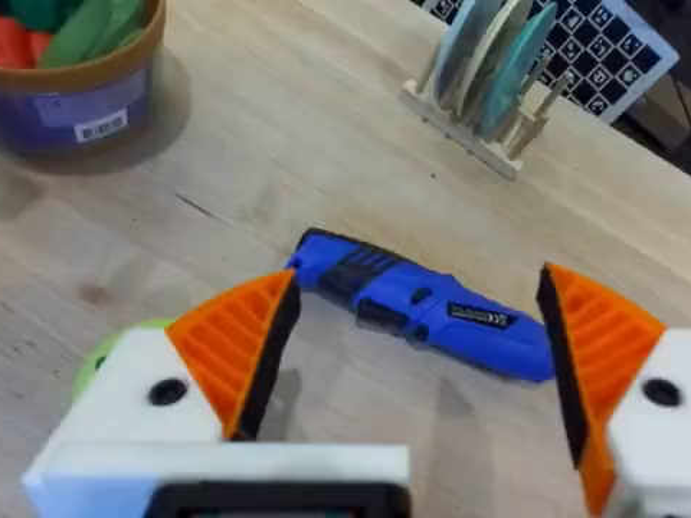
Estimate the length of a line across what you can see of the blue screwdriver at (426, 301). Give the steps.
True size ≈ 5.1 cm
Opposite edges: (411, 341), (438, 273)
Size in pixels = √((438 − 411)² + (341 − 273)²) = 73 px
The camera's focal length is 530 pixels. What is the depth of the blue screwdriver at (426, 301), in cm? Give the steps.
Distance from the camera = focal length × true size ÷ size in pixels = 530 × 5.1 ÷ 73 = 37.0 cm
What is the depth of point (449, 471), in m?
0.349
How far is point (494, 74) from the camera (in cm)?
40.4
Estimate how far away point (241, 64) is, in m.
0.434
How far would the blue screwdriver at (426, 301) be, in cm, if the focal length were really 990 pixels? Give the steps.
Distance from the camera = focal length × true size ÷ size in pixels = 990 × 5.1 ÷ 73 = 69.2 cm
